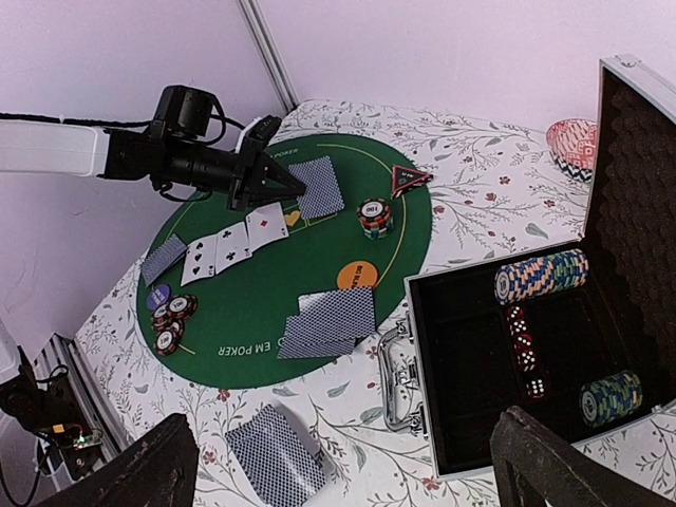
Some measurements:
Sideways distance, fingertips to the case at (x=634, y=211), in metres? right by 0.243m
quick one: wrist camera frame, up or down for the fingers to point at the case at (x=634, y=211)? up
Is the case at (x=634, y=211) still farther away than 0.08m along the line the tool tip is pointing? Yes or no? yes
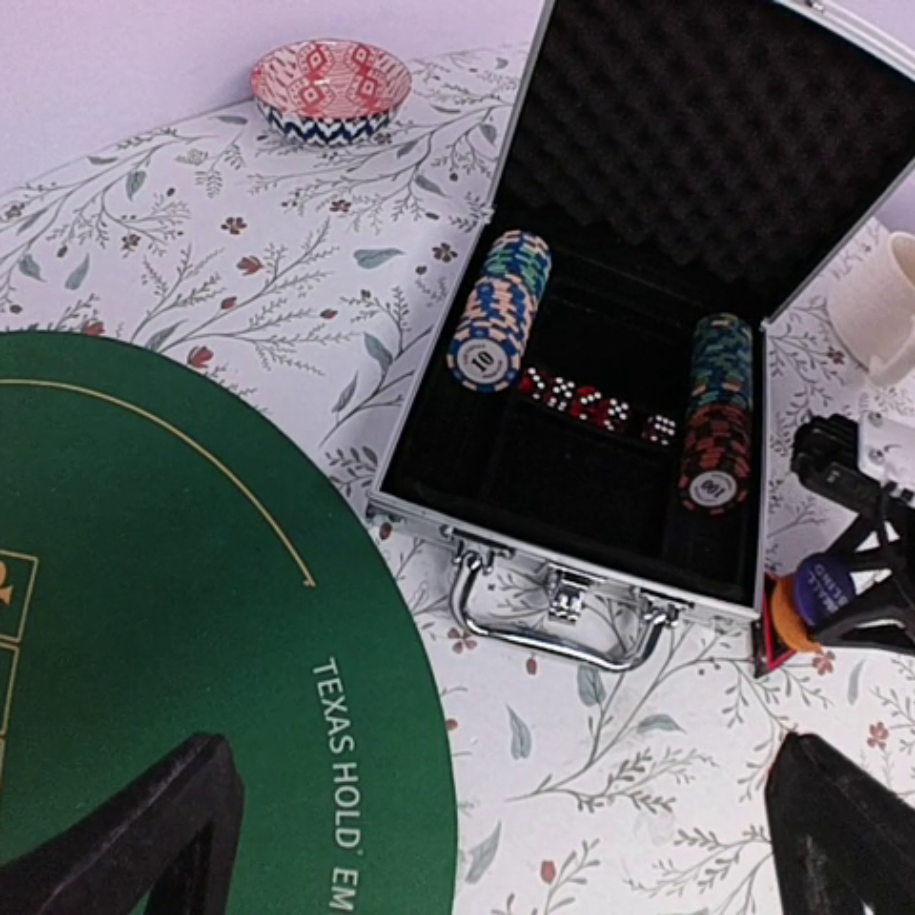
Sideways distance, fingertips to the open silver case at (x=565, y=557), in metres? right by 0.028m
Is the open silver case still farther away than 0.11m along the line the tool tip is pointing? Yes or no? yes
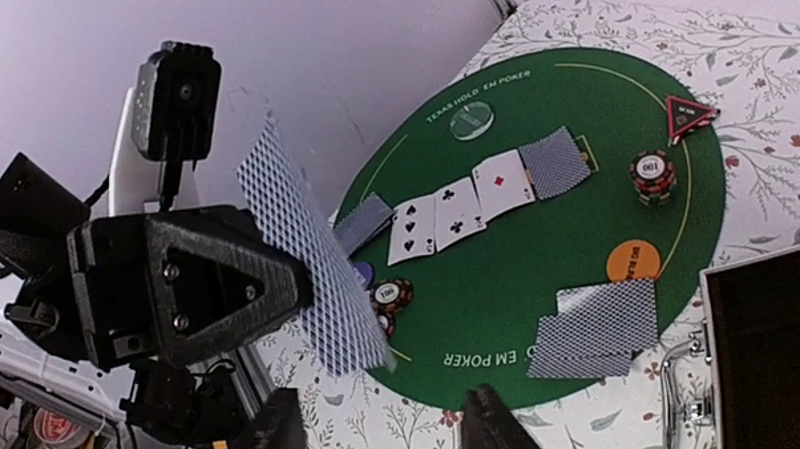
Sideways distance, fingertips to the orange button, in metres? right by 0.221m
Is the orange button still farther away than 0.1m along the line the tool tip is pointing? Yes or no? yes
